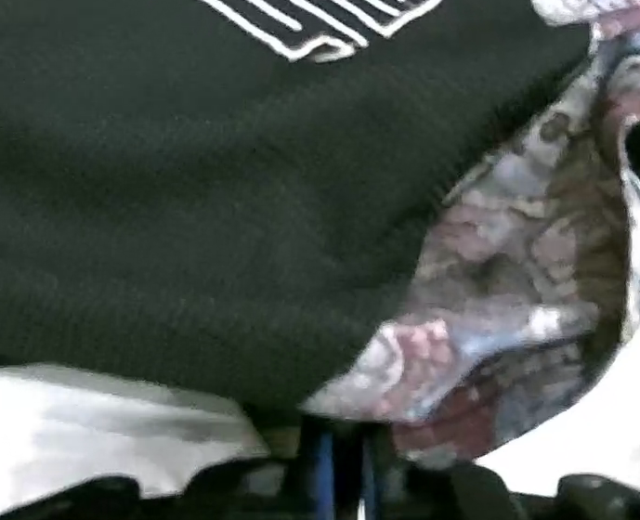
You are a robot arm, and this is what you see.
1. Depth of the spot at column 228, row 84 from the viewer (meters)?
Its depth is about 0.15 m.
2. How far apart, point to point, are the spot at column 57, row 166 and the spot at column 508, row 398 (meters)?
Around 0.11 m, point to point.
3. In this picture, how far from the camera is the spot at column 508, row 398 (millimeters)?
The spot at column 508, row 398 sits about 154 mm away.
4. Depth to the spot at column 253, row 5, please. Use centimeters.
Roughly 16 cm from the viewpoint.
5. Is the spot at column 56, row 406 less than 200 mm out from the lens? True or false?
True
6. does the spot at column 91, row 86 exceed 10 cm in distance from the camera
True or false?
True
